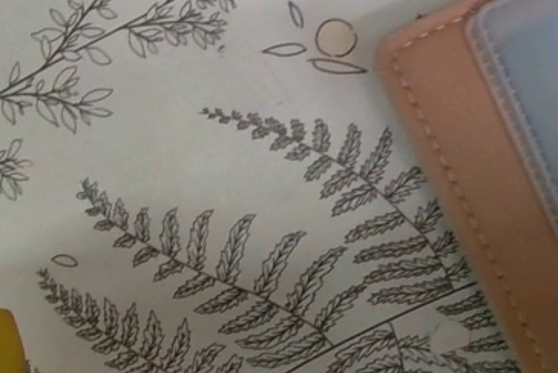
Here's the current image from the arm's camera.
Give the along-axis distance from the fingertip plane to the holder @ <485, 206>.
1.6 centimeters
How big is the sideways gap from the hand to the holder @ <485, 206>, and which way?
Right: 2.9 centimeters
